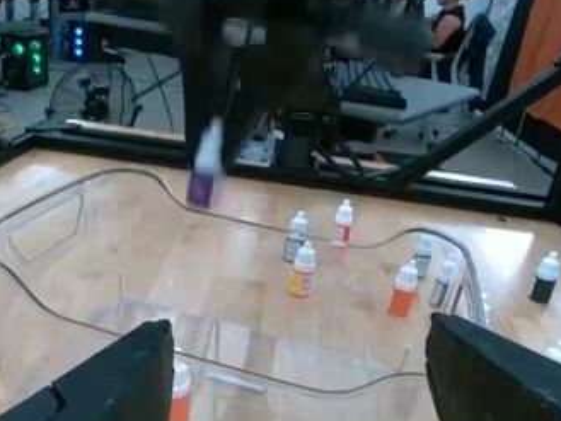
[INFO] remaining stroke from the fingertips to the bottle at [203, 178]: 200mm
